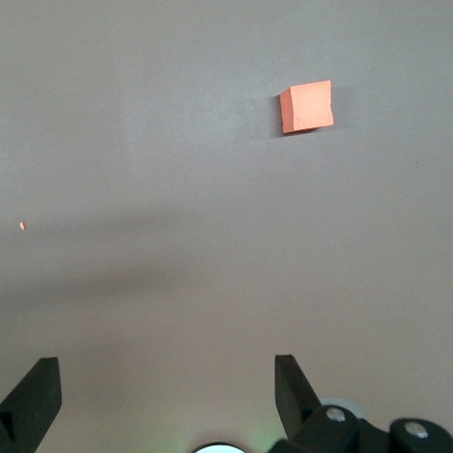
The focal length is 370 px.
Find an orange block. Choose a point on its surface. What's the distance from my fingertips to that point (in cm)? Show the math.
Where the fingertips would meet: at (168, 360), depth ≈ 16.4 cm
Orange block: at (306, 104), depth ≈ 53.1 cm
Ahead = object depth - fingertip depth = 53.1 - 16.4 = 36.7 cm
Right of the fingertips ≈ 17.7 cm
Down from the fingertips ≈ -24.0 cm
Total distance = sqrt(ahead^2 + right^2 + down^2) = sqrt(36.7^2 + 17.7^2 + (-24.0)^2) = 47.3 cm
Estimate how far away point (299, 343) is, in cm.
66.3
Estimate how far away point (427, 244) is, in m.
0.626
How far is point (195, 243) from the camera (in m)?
0.628
